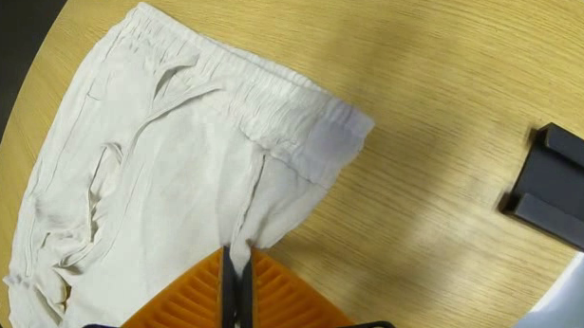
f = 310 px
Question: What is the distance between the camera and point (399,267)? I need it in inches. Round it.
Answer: Around 6 inches.

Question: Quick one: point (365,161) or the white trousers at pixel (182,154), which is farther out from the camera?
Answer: My answer is the white trousers at pixel (182,154).

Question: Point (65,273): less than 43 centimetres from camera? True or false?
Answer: True.

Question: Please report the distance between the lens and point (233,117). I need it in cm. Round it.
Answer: 20 centimetres from the camera.

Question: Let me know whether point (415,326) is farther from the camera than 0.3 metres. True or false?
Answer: False.

